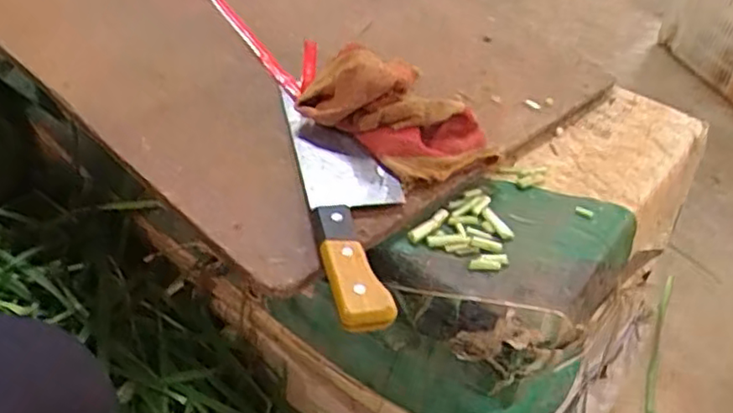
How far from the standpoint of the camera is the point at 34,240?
0.590 meters

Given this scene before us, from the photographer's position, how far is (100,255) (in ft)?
1.940

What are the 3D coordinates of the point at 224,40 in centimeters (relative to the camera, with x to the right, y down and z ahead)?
(-13.4, -15.6, 61.2)

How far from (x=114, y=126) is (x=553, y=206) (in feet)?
1.103

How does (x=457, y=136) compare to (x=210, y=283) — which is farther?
(x=210, y=283)

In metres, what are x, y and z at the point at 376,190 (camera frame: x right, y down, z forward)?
(0.007, -0.011, 0.453)

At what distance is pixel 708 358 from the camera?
0.860 metres

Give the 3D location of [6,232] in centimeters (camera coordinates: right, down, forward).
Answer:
(-32.9, 2.4, 59.3)

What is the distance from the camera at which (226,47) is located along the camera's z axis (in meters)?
0.601

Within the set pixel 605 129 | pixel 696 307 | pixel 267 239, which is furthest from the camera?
pixel 696 307

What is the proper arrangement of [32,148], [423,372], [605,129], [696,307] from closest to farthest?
[423,372]
[605,129]
[32,148]
[696,307]

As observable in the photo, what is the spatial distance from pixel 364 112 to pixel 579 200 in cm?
17.3

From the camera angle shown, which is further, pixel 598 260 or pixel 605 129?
pixel 605 129

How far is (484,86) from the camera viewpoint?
0.570 m

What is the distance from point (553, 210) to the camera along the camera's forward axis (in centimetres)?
48.5

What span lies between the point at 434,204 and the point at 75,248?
33.8 centimetres

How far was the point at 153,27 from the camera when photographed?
64.4cm

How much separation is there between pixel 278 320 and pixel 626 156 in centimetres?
31.8

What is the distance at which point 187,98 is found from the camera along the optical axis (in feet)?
1.772

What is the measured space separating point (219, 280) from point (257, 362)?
90 millimetres

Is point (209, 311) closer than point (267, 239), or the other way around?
point (267, 239)

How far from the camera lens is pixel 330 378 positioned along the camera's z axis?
0.542 m

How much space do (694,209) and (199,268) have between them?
0.847 m
